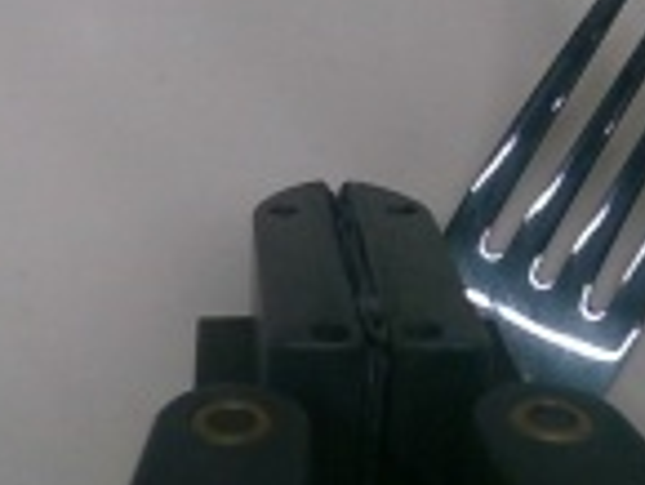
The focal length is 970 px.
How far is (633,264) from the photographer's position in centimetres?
11.4

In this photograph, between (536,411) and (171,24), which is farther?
(171,24)

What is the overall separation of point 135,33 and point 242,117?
18mm

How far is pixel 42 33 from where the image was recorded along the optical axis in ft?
0.400

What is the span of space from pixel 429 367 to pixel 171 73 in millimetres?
63

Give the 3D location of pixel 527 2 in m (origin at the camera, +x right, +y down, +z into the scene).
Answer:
(0.025, -0.030, 0.122)

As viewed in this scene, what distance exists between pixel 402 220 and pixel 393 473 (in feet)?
0.089

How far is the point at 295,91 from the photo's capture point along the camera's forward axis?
0.120 m

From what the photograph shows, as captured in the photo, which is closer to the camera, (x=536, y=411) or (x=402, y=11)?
(x=536, y=411)

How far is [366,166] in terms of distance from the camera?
0.119m

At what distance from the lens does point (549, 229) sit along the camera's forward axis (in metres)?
0.100

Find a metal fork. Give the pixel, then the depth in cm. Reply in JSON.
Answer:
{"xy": [553, 327], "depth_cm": 9.7}

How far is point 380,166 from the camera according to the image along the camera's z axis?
11.9 centimetres

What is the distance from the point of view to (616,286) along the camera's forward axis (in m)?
0.108

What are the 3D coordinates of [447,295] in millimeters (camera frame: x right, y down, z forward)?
(10, 4, 80)

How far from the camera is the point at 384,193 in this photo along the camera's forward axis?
10.8 centimetres
